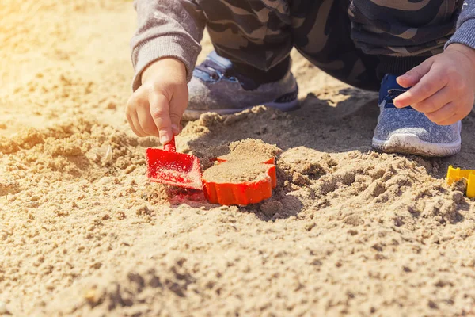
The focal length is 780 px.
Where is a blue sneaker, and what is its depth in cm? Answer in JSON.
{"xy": [235, 90], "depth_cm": 100.1}
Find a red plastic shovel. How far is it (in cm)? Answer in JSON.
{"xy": [173, 167], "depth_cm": 80.2}
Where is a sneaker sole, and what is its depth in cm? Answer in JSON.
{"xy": [230, 111], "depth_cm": 100.3}
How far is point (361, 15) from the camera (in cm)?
88.4
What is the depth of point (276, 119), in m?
0.947
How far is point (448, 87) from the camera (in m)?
0.746
